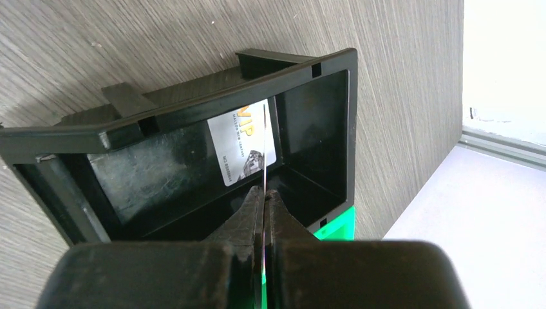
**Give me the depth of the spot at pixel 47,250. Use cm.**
17.4 cm

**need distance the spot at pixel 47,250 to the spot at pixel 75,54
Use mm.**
122 mm

